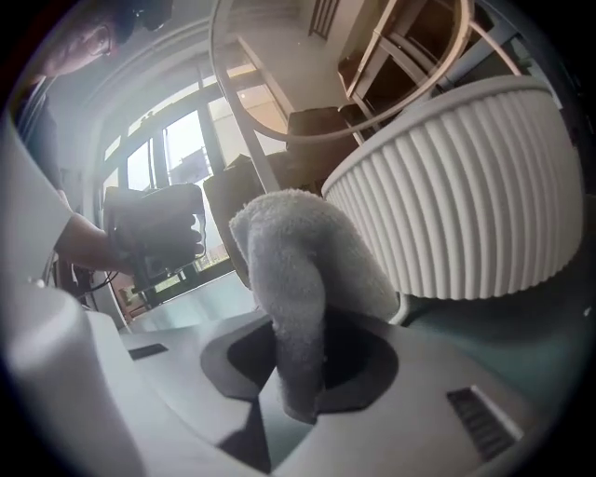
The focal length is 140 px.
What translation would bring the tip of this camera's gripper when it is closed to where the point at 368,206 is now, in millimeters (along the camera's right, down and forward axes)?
(71, -82, 15)

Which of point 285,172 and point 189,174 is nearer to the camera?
point 285,172

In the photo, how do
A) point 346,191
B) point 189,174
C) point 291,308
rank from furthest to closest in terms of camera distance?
point 189,174 → point 346,191 → point 291,308

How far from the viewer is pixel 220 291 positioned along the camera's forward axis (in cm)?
131.7

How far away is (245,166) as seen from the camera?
1.647 feet

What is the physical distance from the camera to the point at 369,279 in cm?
8.1

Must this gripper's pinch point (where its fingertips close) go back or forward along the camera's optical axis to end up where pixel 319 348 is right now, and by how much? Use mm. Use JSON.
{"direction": "back", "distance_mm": 33}

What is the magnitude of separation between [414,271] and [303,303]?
0.097m

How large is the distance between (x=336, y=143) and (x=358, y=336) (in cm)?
71.0

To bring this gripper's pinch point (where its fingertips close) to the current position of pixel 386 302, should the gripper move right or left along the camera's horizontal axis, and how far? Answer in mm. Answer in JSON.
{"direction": "right", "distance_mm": 63}

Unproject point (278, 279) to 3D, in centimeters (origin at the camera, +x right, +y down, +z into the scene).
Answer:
(-1.1, 2.3, 7.4)

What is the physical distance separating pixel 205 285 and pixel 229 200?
1.389m

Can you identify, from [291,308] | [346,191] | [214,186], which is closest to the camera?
[291,308]

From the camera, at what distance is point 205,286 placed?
1.383m

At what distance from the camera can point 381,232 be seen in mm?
118

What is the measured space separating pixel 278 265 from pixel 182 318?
1.939 metres

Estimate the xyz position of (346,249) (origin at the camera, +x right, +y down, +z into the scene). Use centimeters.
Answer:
(2.9, 0.7, 8.2)

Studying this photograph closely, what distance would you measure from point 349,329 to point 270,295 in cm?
5.0

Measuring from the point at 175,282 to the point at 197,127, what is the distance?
2.098 meters

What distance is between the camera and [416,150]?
6.7 cm

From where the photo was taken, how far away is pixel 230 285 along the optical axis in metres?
1.343

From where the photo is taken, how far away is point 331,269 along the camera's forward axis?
3.30 inches

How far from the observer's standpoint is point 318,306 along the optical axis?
0.075 metres

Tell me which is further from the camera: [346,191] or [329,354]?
[346,191]

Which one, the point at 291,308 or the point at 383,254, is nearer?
the point at 291,308

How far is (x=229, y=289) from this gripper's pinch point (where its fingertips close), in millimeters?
1489

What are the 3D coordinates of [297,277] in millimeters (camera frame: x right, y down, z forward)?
(-1, 22, 75)
